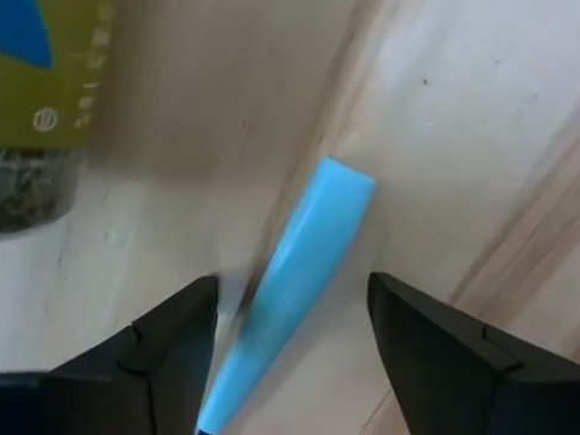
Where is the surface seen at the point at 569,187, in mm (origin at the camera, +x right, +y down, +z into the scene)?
(57, -6, 83)

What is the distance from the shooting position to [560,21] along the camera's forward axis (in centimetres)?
7.6

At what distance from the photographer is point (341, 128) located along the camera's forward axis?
0.078 meters

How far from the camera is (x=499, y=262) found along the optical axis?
88 millimetres

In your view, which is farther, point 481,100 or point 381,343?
point 381,343

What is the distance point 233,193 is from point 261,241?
0.013m

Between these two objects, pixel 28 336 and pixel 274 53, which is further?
pixel 28 336

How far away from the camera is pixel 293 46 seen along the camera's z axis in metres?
0.073

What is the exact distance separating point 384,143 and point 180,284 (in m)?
0.055

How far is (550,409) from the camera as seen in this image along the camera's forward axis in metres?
0.051

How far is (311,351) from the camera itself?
0.326 ft

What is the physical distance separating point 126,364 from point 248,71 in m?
0.055

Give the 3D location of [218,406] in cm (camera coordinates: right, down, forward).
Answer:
(-1.9, 5.0, 10.2)

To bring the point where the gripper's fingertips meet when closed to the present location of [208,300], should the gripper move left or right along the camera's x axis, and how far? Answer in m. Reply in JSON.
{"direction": "left", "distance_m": 0.020}

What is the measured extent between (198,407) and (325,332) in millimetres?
35

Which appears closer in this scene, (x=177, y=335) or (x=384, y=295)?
(x=177, y=335)

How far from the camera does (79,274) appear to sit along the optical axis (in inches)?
3.46

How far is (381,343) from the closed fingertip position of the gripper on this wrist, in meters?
0.026

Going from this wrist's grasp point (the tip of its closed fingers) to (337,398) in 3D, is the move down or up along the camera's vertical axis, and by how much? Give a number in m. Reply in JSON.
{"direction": "down", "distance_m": 0.029}

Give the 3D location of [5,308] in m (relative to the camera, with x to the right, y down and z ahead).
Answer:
(-0.071, 0.023, 0.092)

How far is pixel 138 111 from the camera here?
75 millimetres

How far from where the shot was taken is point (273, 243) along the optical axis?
8.9 cm

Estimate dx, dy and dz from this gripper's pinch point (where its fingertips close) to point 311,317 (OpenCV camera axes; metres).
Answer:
(0.003, 0.004, -0.014)

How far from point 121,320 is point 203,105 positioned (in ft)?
0.188
